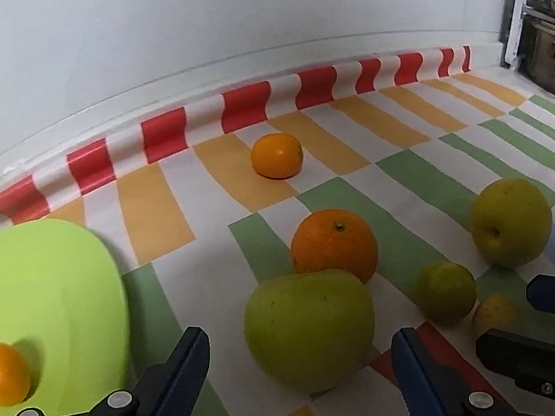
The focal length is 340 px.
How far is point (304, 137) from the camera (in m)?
0.27
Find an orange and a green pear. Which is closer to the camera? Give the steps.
Orange: at (333, 237), depth ≈ 14.9 cm
Green pear: at (309, 328), depth ≈ 11.0 cm
Compare the depths: 11.0 < 14.9
Closer to the camera: green pear
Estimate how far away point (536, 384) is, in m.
0.09
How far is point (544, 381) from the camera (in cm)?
8.7
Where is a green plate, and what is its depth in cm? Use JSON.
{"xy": [50, 283], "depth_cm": 16.5}
